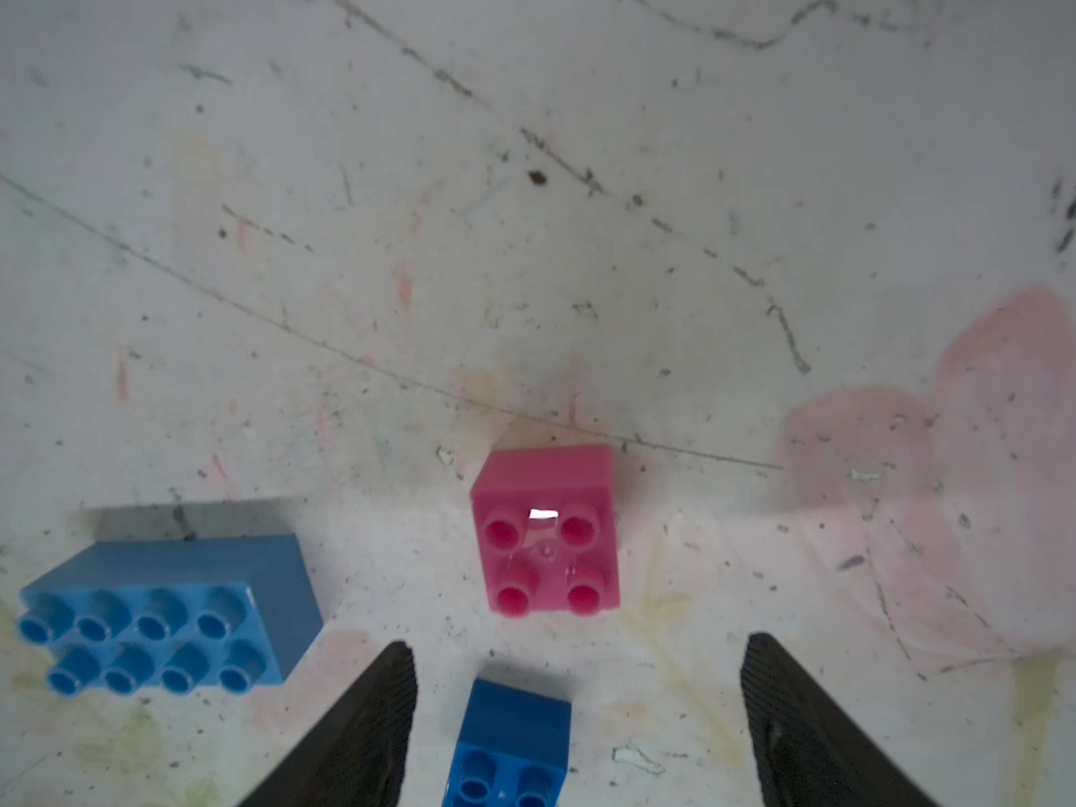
Please work out how wide the pink brick is. Answer in a sentence.
It measures about 3.0 cm.
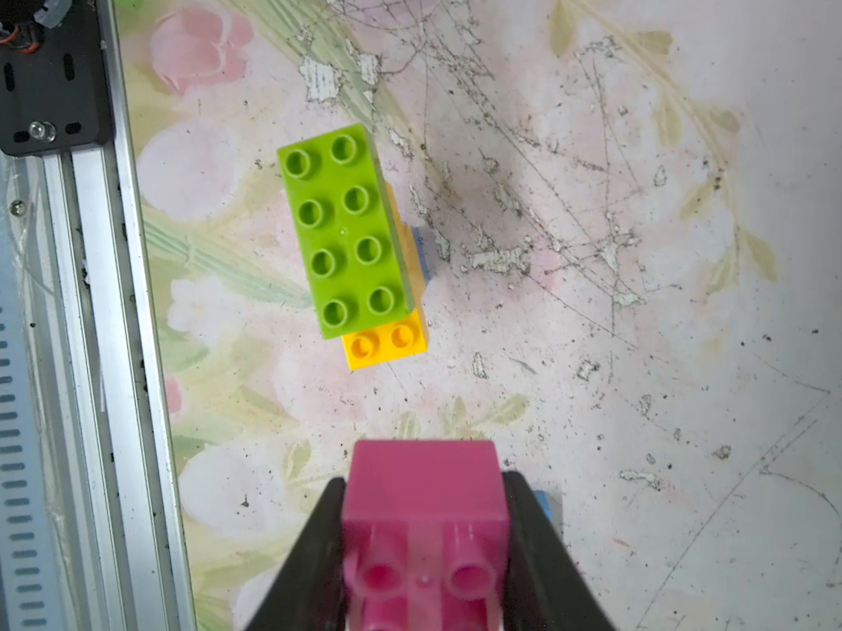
Please work out how wide the green brick at pixel (331, 167) is. Answer in a sentence.
It measures about 3.3 cm.
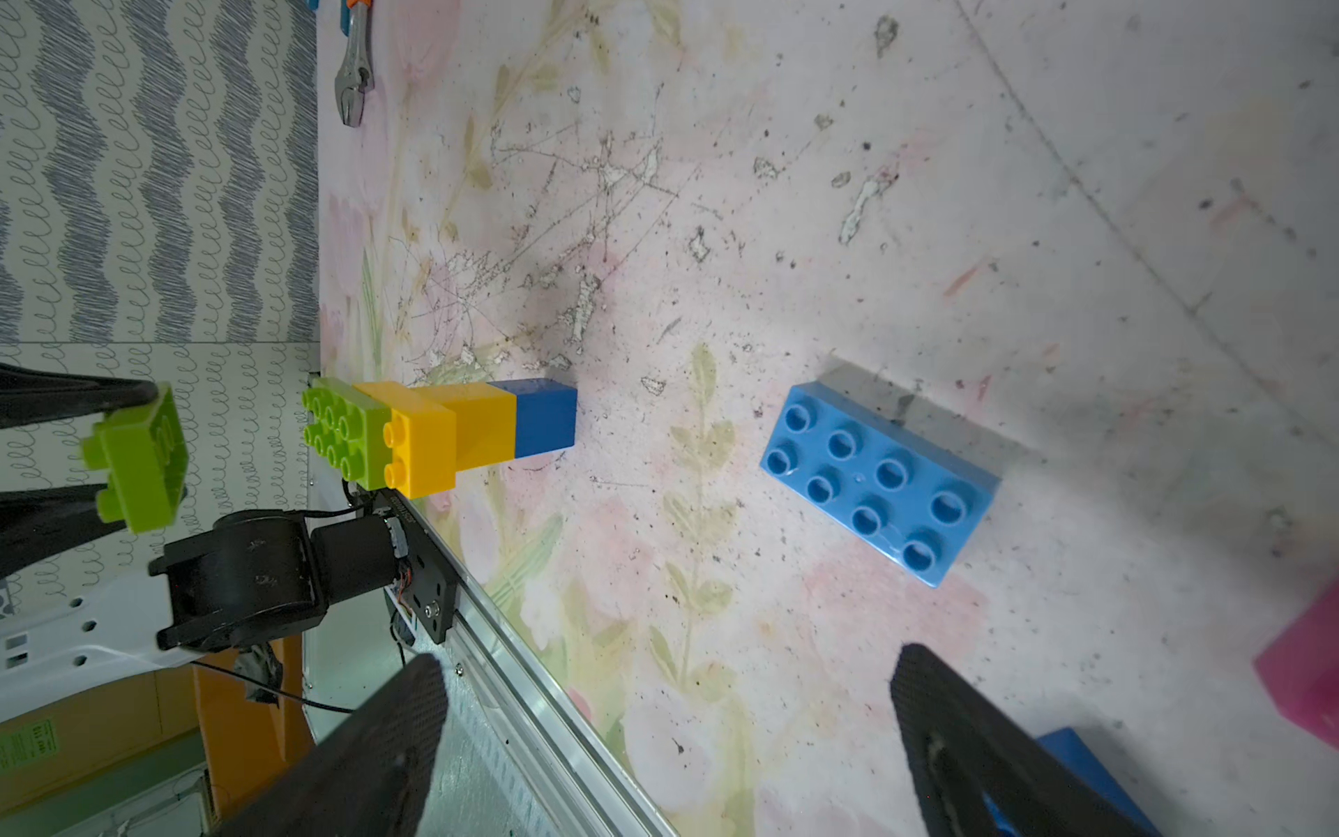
Please work out how wide the blue brick at pixel (913, 498) is. Answer in a sentence.
It measures about 3.3 cm.
